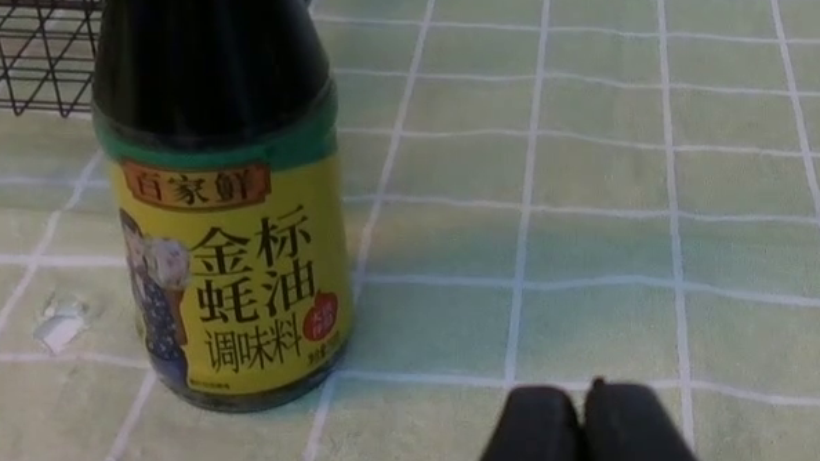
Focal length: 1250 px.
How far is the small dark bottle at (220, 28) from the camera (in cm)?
26.4
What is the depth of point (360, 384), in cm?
32.9
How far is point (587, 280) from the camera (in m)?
0.365
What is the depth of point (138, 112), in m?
0.270
